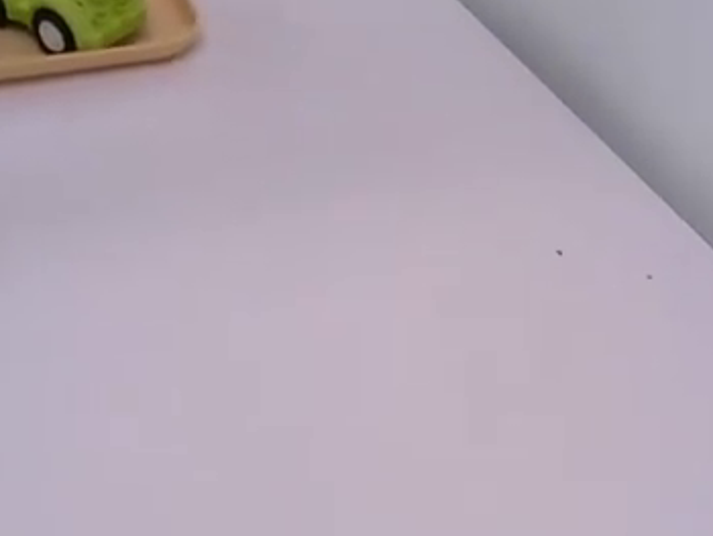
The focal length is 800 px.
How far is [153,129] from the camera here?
0.428m

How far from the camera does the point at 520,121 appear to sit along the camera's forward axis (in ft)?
1.608

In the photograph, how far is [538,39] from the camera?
1.813 feet

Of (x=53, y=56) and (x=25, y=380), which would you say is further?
(x=53, y=56)

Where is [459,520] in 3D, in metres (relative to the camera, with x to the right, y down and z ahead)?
(0.039, 0.096, 0.296)

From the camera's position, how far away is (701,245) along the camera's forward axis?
17.24 inches

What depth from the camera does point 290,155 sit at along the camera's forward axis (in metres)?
0.430

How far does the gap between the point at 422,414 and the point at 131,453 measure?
0.116 m

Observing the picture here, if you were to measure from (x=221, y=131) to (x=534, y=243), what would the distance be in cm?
17.6

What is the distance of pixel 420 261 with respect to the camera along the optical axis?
390mm

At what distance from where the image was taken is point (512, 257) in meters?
0.403

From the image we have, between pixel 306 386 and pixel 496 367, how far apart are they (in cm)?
8.5

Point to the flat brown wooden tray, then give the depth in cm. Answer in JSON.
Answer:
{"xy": [168, 29], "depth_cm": 48.4}

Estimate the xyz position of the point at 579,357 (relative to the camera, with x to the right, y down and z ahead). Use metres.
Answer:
(0.103, 0.041, 0.364)

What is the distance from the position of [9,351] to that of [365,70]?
0.279 meters

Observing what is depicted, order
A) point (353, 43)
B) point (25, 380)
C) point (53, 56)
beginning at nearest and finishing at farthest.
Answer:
point (25, 380), point (53, 56), point (353, 43)

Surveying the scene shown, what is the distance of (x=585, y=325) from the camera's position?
14.94 inches

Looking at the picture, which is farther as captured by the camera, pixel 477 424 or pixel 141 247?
pixel 141 247
